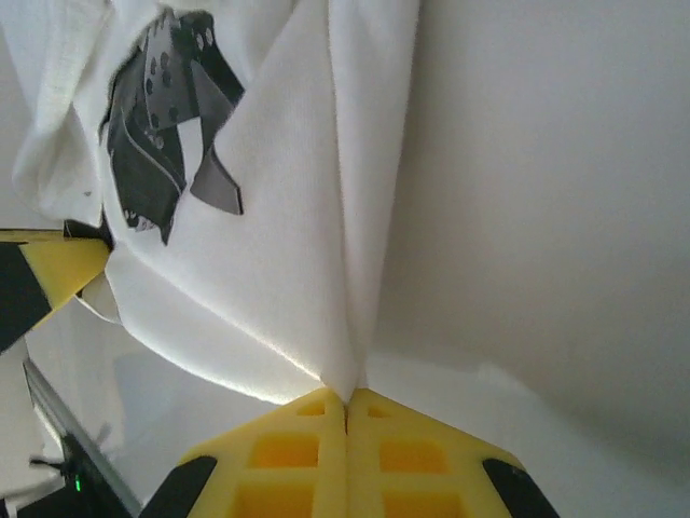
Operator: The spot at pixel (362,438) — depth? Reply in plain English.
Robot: The range from the camera to the spot at pixel (362,438) is 7 centimeters.
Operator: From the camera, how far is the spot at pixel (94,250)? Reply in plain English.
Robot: The camera depth at the spot at pixel (94,250) is 22 centimeters.
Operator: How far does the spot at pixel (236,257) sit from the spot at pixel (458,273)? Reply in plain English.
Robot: In the real scene, the spot at pixel (458,273) and the spot at pixel (236,257) are separated by 5 centimeters, point to point.
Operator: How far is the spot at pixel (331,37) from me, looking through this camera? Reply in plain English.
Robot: From the viewpoint of this photo, the spot at pixel (331,37) is 8 centimeters away.
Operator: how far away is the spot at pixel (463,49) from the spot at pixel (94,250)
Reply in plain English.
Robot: Straight-line distance, the spot at pixel (94,250) to the spot at pixel (463,49): 21 centimeters.
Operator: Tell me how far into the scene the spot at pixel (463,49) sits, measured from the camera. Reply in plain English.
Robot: The spot at pixel (463,49) is at a depth of 9 centimeters.
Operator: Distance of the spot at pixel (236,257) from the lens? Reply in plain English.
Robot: The z-distance from the camera to the spot at pixel (236,257) is 10 centimeters.
